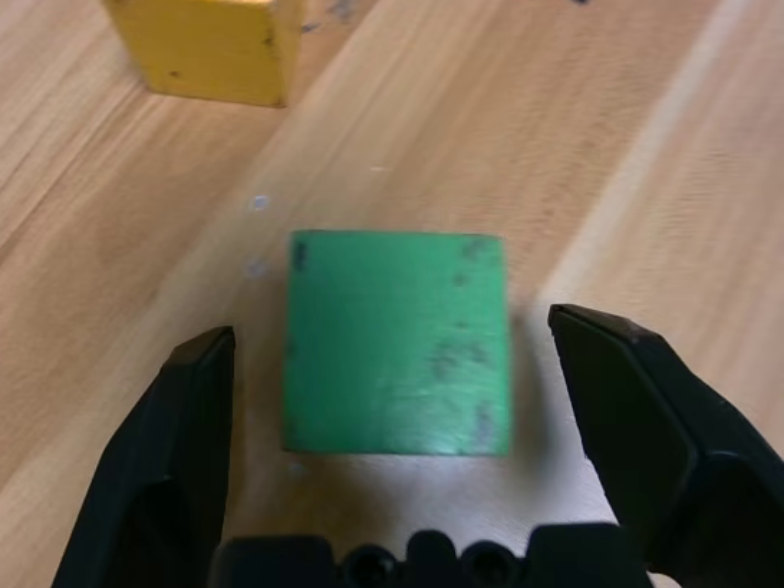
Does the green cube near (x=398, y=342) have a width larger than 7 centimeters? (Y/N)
N.
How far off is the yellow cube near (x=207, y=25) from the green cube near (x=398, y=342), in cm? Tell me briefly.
roughly 8.1 centimeters
